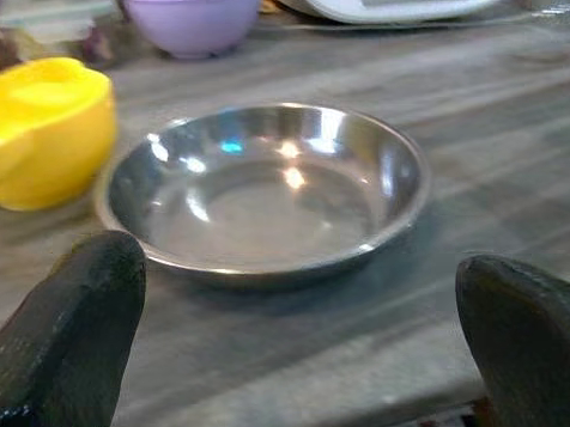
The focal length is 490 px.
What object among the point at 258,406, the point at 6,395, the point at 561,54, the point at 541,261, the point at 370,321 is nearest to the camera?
the point at 6,395

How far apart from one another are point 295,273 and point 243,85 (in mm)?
282

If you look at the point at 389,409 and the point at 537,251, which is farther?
the point at 537,251

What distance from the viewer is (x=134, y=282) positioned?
0.10 metres

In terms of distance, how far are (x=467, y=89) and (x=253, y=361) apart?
0.32 m

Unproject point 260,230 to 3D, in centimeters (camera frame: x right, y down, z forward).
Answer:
(-1.3, 0.9, 25.3)

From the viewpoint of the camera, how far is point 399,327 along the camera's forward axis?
199mm

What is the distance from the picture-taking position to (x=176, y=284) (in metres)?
0.22

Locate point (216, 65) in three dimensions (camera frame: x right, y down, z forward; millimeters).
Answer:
(-67, -145, 478)

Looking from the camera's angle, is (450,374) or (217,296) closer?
(450,374)

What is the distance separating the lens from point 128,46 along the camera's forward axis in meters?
0.53

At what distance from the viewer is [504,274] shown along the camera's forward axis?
8.7 centimetres

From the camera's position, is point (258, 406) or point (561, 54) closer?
point (258, 406)

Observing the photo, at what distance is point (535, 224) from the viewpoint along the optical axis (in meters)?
0.25

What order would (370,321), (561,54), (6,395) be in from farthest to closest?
(561,54)
(370,321)
(6,395)

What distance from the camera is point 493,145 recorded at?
1.066 ft

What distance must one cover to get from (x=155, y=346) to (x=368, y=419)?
3.45 inches

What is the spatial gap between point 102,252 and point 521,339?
0.238ft

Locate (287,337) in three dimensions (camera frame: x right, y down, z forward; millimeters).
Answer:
(1, 51, 197)

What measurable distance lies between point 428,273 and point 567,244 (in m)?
0.07

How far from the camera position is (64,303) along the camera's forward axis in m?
0.07

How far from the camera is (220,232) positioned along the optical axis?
25.3 cm

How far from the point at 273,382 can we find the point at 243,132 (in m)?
0.17
